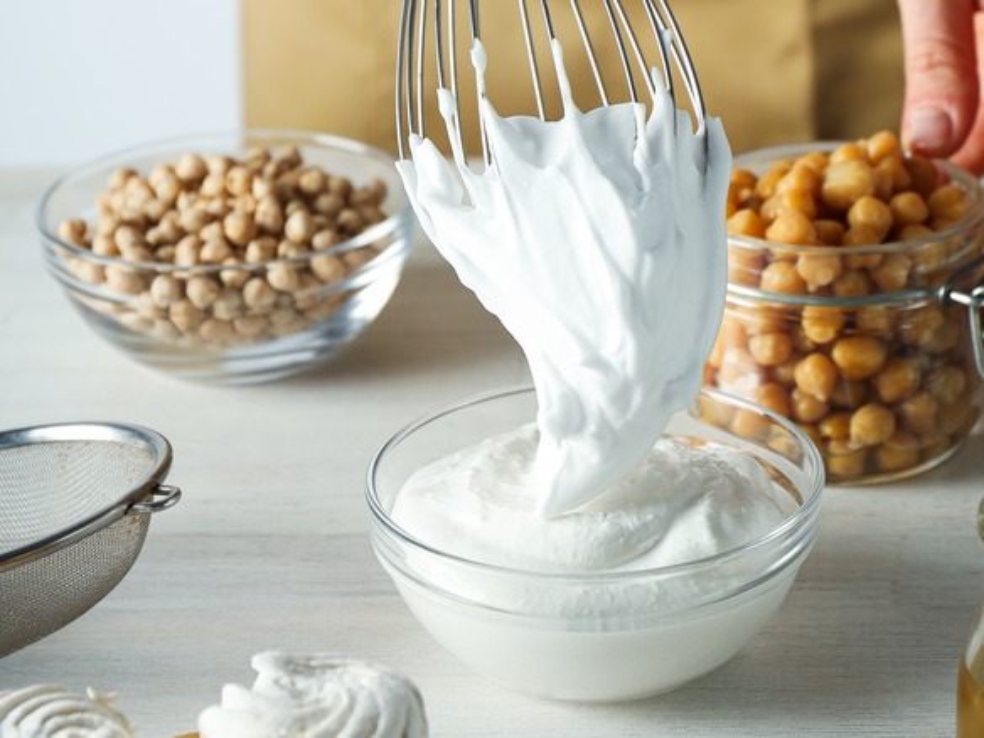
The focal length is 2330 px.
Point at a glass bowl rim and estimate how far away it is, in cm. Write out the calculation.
Location: (602, 577)
Edges: (366, 499), (818, 502)
Apparent size = √((818 - 366)² + (502 - 499)²) = 452 px
Real size ≈ 13.5 cm
Depth = focal length · real size / apparent size = 2330 · 13.5 / 452 = 69.6 cm
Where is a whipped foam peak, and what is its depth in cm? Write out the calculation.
Location: (590, 268)
Edges: (553, 42), (627, 474)
Apparent size = √((627 - 553)² + (474 - 42)²) = 438 px
Real size ≈ 13.1 cm
Depth = focal length · real size / apparent size = 2330 · 13.1 / 438 = 69.7 cm
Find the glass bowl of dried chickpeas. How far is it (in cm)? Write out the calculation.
Location: (229, 248)
Edges: (44, 255), (408, 241)
Apparent size = √((408 - 44)² + (255 - 241)²) = 364 px
Real size ≈ 13.9 cm
Depth = focal length · real size / apparent size = 2330 · 13.9 / 364 = 89.0 cm
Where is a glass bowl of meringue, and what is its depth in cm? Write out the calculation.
Location: (602, 553)
Edges: (376, 550), (811, 543)
Apparent size = √((811 - 376)² + (550 - 543)²) = 435 px
Real size ≈ 12.9 cm
Depth = focal length · real size / apparent size = 2330 · 12.9 / 435 = 69.1 cm
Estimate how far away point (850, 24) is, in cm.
113.5
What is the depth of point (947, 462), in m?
0.842
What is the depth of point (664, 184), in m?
0.695
